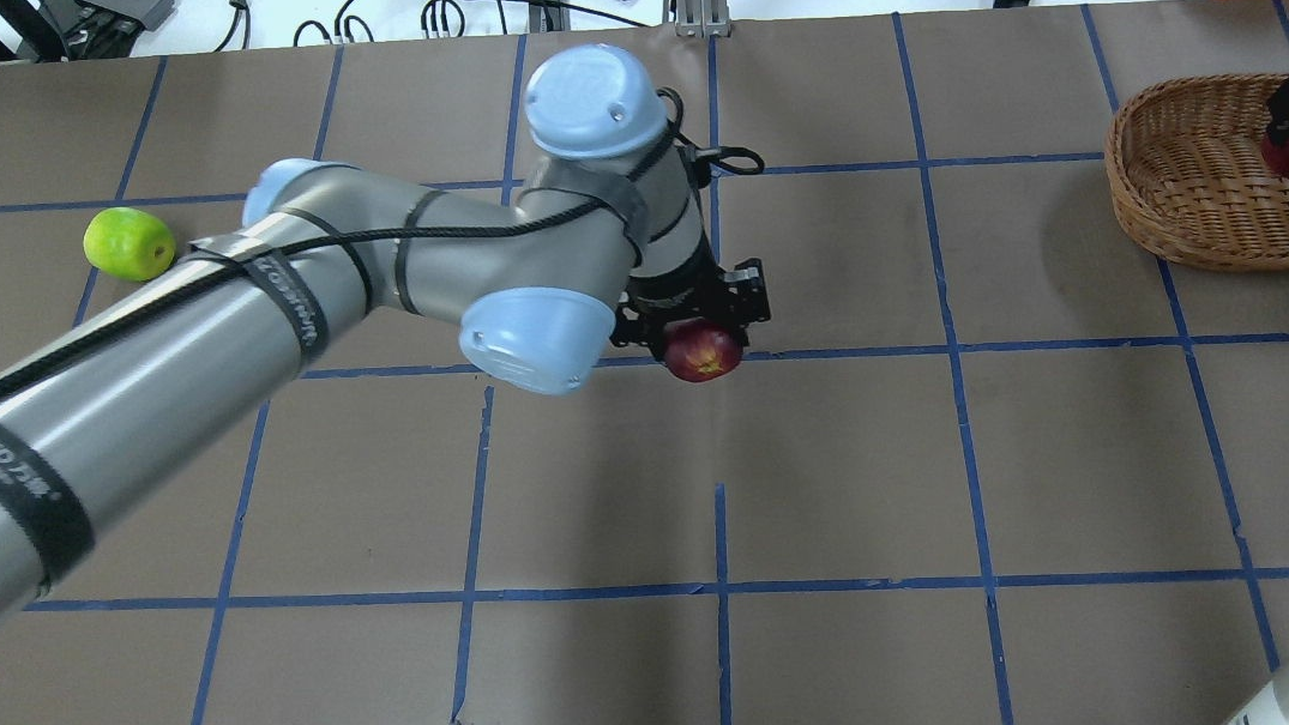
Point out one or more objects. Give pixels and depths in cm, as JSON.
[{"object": "black usb hub", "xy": [106, 17], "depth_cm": 122.7}]
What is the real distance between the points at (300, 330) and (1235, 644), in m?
0.793
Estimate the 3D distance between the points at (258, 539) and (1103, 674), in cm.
80.5
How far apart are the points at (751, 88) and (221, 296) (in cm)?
77.4
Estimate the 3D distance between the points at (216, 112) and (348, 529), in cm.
60.0
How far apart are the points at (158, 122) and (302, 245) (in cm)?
84.0
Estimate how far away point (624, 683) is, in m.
0.754
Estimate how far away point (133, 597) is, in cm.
81.1
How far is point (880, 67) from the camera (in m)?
1.033
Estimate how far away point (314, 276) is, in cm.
42.9
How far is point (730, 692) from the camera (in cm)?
74.4
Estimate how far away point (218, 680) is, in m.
0.775
